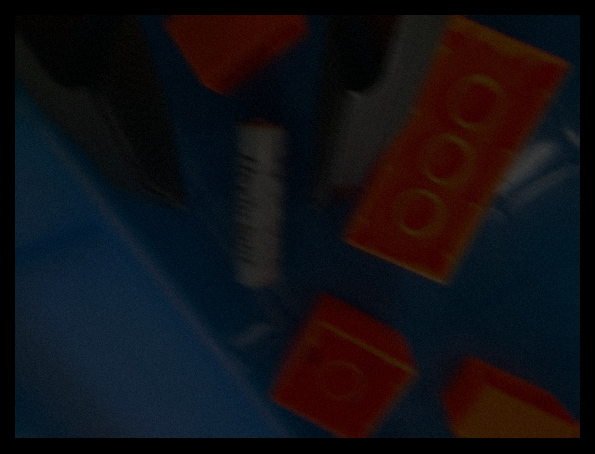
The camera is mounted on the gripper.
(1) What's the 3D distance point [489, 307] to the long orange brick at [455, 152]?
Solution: 2.2 in
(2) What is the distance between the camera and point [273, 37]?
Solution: 3.9 in
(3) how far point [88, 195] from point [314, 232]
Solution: 3.0 in
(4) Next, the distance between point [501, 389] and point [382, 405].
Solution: 1.5 in
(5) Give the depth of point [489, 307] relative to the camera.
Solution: 4.6 in
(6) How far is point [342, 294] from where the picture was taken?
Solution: 4.8 in
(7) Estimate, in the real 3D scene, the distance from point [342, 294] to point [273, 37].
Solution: 3.3 in
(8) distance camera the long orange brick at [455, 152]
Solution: 3.9 in
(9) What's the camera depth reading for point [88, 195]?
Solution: 4.5 in
